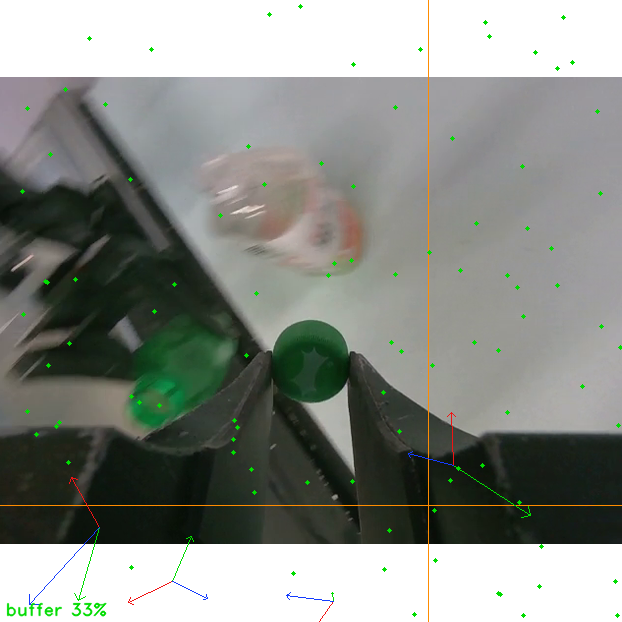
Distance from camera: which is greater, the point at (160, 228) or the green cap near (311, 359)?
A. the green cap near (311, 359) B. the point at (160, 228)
B. the point at (160, 228)
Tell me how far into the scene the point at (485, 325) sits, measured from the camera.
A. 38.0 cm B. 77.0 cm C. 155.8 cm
A. 38.0 cm
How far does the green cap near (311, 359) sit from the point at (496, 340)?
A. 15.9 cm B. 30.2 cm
B. 30.2 cm
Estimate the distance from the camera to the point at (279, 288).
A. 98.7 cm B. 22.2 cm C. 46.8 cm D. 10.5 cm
C. 46.8 cm
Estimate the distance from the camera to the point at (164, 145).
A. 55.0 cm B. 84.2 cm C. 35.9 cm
A. 55.0 cm
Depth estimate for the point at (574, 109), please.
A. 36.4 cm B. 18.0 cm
A. 36.4 cm
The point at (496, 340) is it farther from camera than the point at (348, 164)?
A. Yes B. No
B. No
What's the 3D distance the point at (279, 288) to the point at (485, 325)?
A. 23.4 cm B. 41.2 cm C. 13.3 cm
A. 23.4 cm
